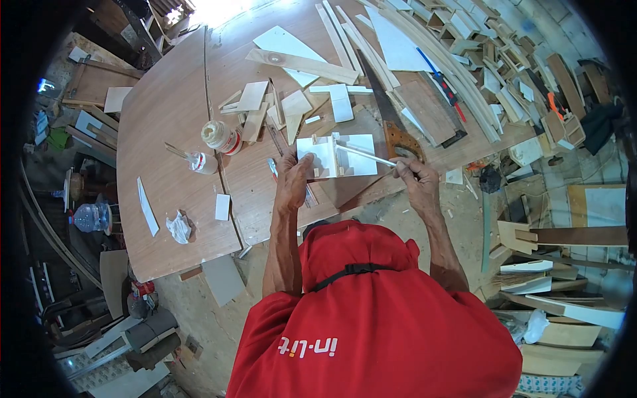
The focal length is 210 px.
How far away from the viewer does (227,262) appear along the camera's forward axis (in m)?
1.248

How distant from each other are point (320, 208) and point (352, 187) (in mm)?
105

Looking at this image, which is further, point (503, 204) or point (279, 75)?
point (503, 204)

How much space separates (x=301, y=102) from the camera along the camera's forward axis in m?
0.552

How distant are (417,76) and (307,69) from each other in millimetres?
364

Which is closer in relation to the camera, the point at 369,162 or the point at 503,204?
the point at 369,162

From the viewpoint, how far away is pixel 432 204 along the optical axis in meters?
0.326

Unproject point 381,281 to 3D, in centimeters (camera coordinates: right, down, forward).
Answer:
(8.4, 12.3, 31.0)

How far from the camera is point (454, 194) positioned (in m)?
1.285

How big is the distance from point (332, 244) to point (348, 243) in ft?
0.153

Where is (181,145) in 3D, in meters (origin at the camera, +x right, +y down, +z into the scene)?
(-0.560, -0.228, 0.600)

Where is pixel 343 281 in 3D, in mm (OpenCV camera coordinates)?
(25, 137, 350)

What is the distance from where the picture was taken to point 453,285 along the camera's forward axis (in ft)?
1.087

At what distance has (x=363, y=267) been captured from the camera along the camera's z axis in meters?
0.382

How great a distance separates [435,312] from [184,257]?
0.779 meters

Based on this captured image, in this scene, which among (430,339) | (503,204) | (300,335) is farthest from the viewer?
(503,204)

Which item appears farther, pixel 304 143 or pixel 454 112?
pixel 454 112

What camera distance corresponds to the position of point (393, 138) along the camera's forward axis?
503 mm

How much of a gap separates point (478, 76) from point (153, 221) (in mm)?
1429

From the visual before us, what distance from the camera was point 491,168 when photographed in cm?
117.4

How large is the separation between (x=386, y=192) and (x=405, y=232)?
0.874 metres

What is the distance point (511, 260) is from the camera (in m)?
1.302

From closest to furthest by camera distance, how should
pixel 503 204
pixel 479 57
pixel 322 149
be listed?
1. pixel 322 149
2. pixel 479 57
3. pixel 503 204
